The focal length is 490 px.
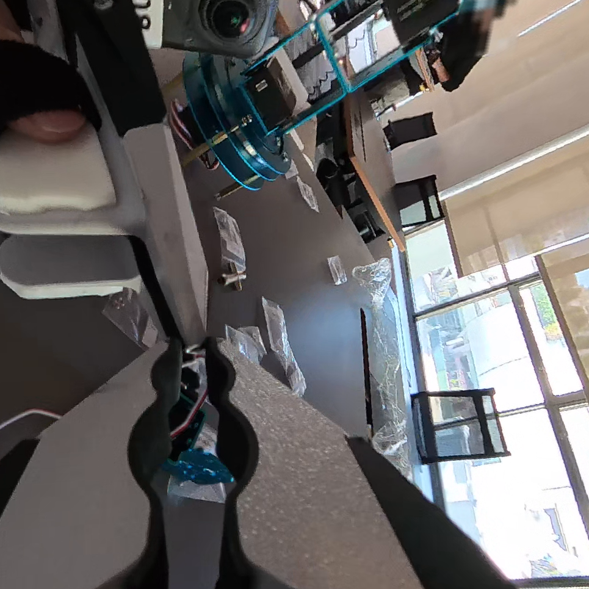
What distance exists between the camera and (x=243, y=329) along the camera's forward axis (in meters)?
0.444

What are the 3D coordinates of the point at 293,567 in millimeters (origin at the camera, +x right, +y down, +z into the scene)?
(0, 39, 66)

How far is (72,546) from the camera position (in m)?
0.063

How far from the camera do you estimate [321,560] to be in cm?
6.8

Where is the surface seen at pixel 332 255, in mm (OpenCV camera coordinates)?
(48, -51, 779)

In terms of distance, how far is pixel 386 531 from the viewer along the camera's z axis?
0.075 metres

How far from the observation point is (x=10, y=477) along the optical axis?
0.243 ft

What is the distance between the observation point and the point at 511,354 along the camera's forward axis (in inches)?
170.10

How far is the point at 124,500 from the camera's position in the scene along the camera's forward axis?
7.3 centimetres

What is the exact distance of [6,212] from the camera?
0.436 feet

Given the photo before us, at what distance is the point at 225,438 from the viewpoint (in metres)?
0.102

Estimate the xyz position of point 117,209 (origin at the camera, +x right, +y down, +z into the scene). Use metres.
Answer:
(-0.053, -0.025, 0.145)
